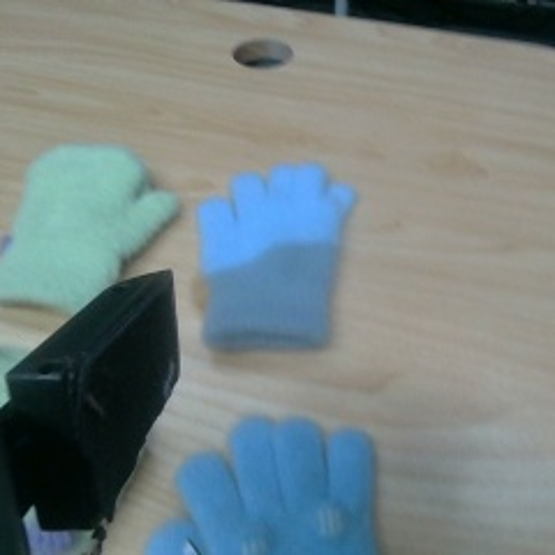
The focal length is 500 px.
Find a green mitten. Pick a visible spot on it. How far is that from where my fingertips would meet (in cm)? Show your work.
Where the fingertips would meet: pixel (362, 306), depth ≈ 11.2 cm
Green mitten: pixel (93, 213), depth ≈ 26.2 cm
Forward = object depth - fingertip depth = 26.2 - 11.2 = 15.0 cm
Right of the fingertips ≈ -12.9 cm
Down from the fingertips ≈ -3.9 cm
Straight-line distance = sqrt(forward^2 + right^2 + down^2) = sqrt(15.0^2 + (-12.9)^2 + (-3.9)^2) = 20.2 cm
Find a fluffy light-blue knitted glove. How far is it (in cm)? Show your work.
Position in the image: (292, 507)
Opposite edges: (179, 486), (373, 486)
Size in the image = 373 - 179 = 194 px
Real size ≈ 7.4 cm
Distance = focal length * real size / size in the image = 500 * 7.4 / 194 = 19.1 cm
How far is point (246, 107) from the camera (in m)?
0.364
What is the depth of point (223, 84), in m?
0.383
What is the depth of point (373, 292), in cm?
26.1
